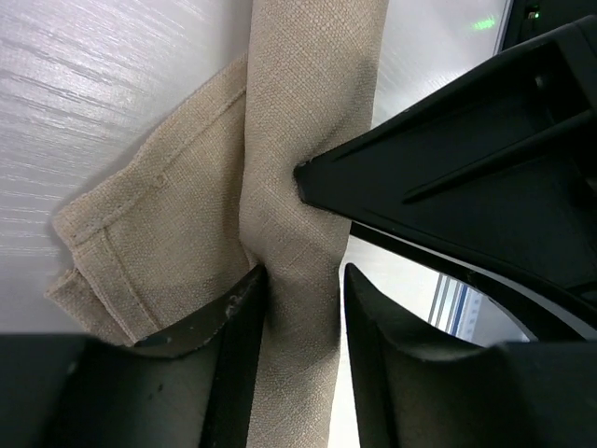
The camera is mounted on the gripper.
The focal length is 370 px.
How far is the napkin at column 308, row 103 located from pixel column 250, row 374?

9.2 cm

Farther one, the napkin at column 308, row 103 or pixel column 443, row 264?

Pixel column 443, row 264

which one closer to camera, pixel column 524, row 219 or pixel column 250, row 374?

Pixel column 524, row 219

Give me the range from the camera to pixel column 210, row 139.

12.4 cm

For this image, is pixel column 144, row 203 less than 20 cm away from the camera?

Yes

